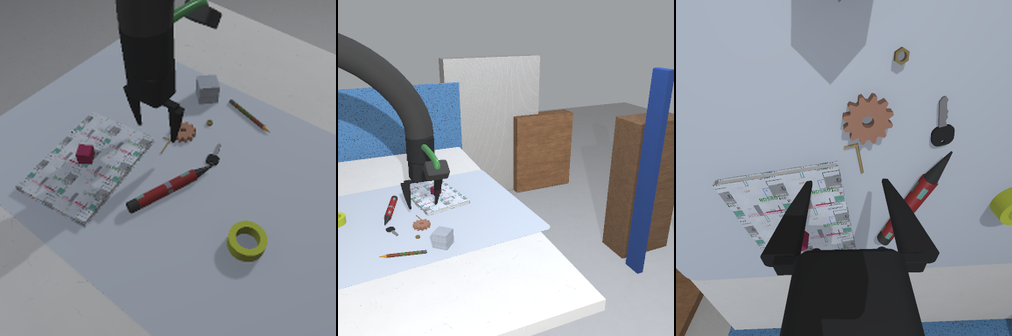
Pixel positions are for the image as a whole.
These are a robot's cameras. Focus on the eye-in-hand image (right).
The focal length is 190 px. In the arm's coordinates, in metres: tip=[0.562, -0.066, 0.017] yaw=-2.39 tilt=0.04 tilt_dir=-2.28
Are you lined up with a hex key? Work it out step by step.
Hex key: at (858, 155)
Spot straight below the gripper: (845, 163)
Gap right in the picture ≈ 0.013 m
Gap up in the picture ≈ 0.011 m
Picture right, in the arm's axes = (cos(yaw), sin(yaw)) = (cos(-2.39), sin(-2.39)) = (-0.731, -0.683)
Picture up, in the arm's axes = (-sin(yaw), cos(yaw)) = (0.683, -0.731)
Move = gap right × picture right + gap up × picture up = 0.013 × (-0.731, -0.683) + 0.011 × (0.683, -0.731) = (-0.002, -0.017) m
Target = tip + move = (0.562, -0.066) + (-0.002, -0.017) = (0.560, -0.083) m
Distance to move = √((-0.002)² + (-0.017)²) = 0.017 m
Lined up (within 0.02 m)? 0.017 < 0.02, so yes
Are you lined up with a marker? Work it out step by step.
Marker: at (917, 195)
Spot straight below the gripper: (845, 163)
Gap right in the picture ≈ 0.076 m
Gap up in the picture ≈ -0.036 m
Picture right, in the arm's axes = (cos(yaw), sin(yaw)) = (cos(-2.39), sin(-2.39)) = (-0.731, -0.683)
Picture up, in the arm's axes = (-sin(yaw), cos(yaw)) = (0.683, -0.731)
Move = gap right × picture right + gap up × picture up = 0.076 × (-0.731, -0.683) + (-0.036) × (0.683, -0.731) = (-0.080, -0.026) m
Target = tip + move = (0.562, -0.066) + (-0.080, -0.026) = (0.482, -0.092) m
Distance to move = √((-0.080)² + (-0.026)²) = 0.084 m
Lined up (within 0.02 m)? 0.084 ≥ 0.02, so no
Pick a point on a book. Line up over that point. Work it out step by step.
Book: at (776, 194)
Spot straight below the gripper: (845, 163)
Gap right in the picture ≈ -0.073 m
Gap up in the picture ≈ -0.028 m
Picture right, in the arm's axes = (cos(yaw), sin(yaw)) = (cos(-2.39), sin(-2.39)) = (-0.731, -0.683)
Picture up, in the arm's axes = (-sin(yaw), cos(yaw)) = (0.683, -0.731)
Move = gap right × picture right + gap up × picture up = -0.073 × (-0.731, -0.683) + (-0.028) × (0.683, -0.731) = (0.034, 0.070) m
Target = tip + move = (0.562, -0.066) + (0.034, 0.070) = (0.596, 0.004) m
Distance to move = √(0.034² + 0.070²) = 0.078 m
Lined up already (within 0.02 m)? 0.078 ≥ 0.02, so no
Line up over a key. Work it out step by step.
Key: at (942, 127)
Spot straight below the gripper: (845, 163)
Gap right in the picture ≈ 0.089 m
Gap up in the picture ≈ 0.036 m
Picture right, in the arm's axes = (cos(yaw), sin(yaw)) = (cos(-2.39), sin(-2.39)) = (-0.731, -0.683)
Picture up, in the arm's axes = (-sin(yaw), cos(yaw)) = (0.683, -0.731)
Move = gap right × picture right + gap up × picture up = 0.089 × (-0.731, -0.683) + 0.036 × (0.683, -0.731) = (-0.040, -0.087) m
Target = tip + move = (0.562, -0.066) + (-0.040, -0.087) = (0.522, -0.153) m
Distance to move = √((-0.040)² + (-0.087)²) = 0.096 m
Lined up already (within 0.02 m)? 0.096 ≥ 0.02, so no
